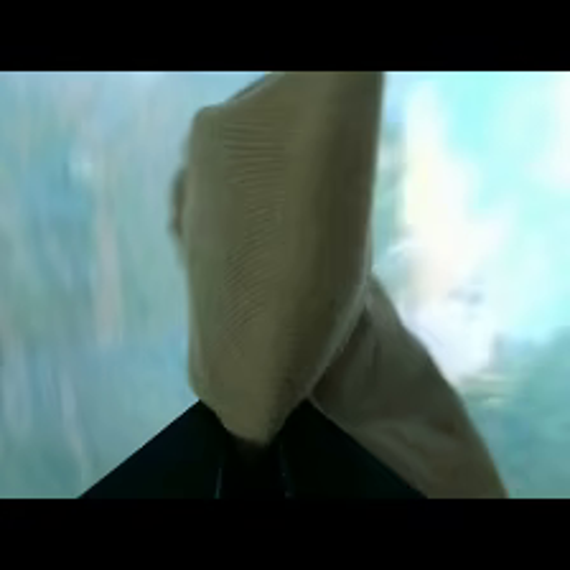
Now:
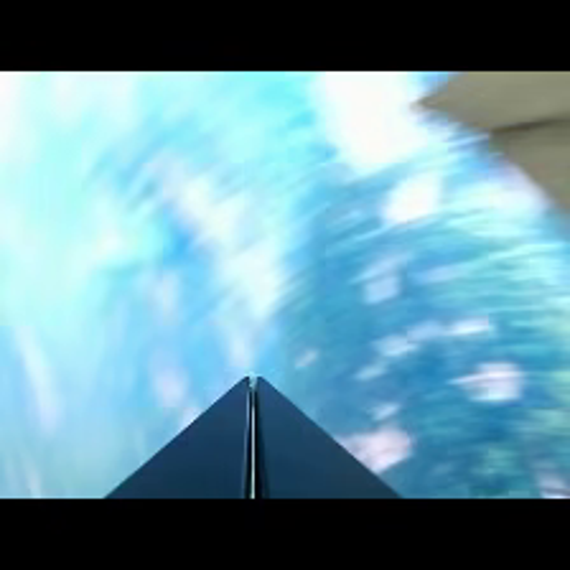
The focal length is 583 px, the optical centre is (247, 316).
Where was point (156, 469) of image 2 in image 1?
on the gripper
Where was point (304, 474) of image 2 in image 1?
on the gripper
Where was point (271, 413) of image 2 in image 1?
on the gripper
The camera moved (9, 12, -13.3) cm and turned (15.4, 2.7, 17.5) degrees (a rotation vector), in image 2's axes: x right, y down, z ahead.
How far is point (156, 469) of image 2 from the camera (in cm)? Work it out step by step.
In image 1: it moves with the camera, so can't triangulate
Depth ≈ 13.1 cm
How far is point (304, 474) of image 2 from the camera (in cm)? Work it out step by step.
In image 1: it moves with the camera, so can't triangulate
Depth ≈ 13.2 cm
